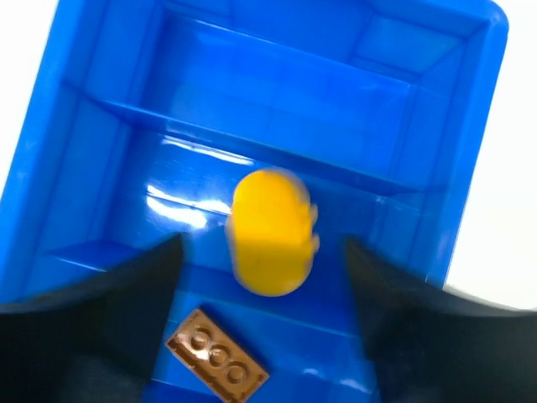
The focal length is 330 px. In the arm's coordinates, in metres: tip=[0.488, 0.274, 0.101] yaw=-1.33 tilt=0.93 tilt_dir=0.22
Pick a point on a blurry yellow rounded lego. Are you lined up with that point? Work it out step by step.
Blurry yellow rounded lego: pixel (273, 231)
Spot straight below the gripper: (263, 239)
Gap right in the picture ≈ 0.005 m
Gap up in the picture ≈ 0.004 m
Picture right, in the arm's axes = (cos(yaw), sin(yaw)) = (cos(-1.33), sin(-1.33)) = (0.238, -0.971)
Picture up, in the arm's axes = (-sin(yaw), cos(yaw)) = (0.971, 0.238)
Move = gap right · picture right + gap up · picture up = 0.005 · (0.238, -0.971) + 0.004 · (0.971, 0.238) = (0.005, -0.004) m
Goal = tip + move = (0.488, 0.274) + (0.005, -0.004) = (0.493, 0.270) m
Length of the move = √(0.005² + (-0.004)²) = 0.006 m
Lined up (within 0.02 m)? 0.006 < 0.02, so yes
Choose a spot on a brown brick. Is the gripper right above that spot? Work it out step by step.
Brown brick: pixel (218, 361)
Spot straight below the gripper: (263, 239)
Gap right in the picture ≈ -0.029 m
Gap up in the picture ≈ -0.082 m
Picture right, in the arm's axes = (cos(yaw), sin(yaw)) = (cos(-1.33), sin(-1.33)) = (0.238, -0.971)
Picture up, in the arm's axes = (-sin(yaw), cos(yaw)) = (0.971, 0.238)
Move = gap right · picture right + gap up · picture up = -0.029 · (0.238, -0.971) + (-0.082) · (0.971, 0.238) = (-0.087, 0.009) m
Goal = tip + move = (0.488, 0.274) + (-0.087, 0.009) = (0.401, 0.283) m
Length of the move = √((-0.087)² + 0.009²) = 0.087 m
Lined up (within 0.02 m)? 0.087 ≥ 0.02, so no
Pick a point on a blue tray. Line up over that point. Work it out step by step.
Blue tray: pixel (470, 125)
Spot straight below the gripper: (263, 239)
Gap right in the picture ≈ 0.095 m
Gap up in the picture ≈ 0.053 m
Picture right, in the arm's axes = (cos(yaw), sin(yaw)) = (cos(-1.33), sin(-1.33)) = (0.238, -0.971)
Picture up, in the arm's axes = (-sin(yaw), cos(yaw)) = (0.971, 0.238)
Move = gap right · picture right + gap up · picture up = 0.095 · (0.238, -0.971) + 0.053 · (0.971, 0.238) = (0.074, -0.080) m
Goal = tip + move = (0.488, 0.274) + (0.074, -0.080) = (0.562, 0.194) m
Length of the move = √(0.074² + (-0.080)²) = 0.109 m
Lined up to begin with (within 0.02 m)? 0.109 ≥ 0.02, so no
